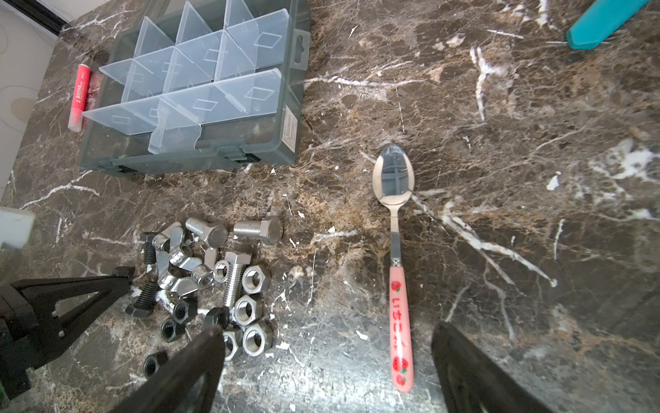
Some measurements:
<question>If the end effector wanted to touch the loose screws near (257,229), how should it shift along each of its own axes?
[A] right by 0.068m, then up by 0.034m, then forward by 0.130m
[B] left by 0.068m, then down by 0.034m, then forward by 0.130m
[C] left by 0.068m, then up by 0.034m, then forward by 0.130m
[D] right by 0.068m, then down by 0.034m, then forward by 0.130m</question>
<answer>B</answer>
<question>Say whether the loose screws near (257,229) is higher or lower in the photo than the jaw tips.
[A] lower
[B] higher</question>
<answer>B</answer>
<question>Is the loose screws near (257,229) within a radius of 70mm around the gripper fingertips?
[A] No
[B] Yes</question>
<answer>A</answer>
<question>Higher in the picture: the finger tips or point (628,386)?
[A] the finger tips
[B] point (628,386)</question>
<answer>A</answer>
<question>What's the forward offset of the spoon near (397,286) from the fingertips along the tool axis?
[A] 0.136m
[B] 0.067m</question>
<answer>B</answer>
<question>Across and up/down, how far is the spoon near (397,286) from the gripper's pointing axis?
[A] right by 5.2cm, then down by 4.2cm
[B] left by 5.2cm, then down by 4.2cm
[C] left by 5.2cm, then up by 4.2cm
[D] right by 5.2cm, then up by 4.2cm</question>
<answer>A</answer>
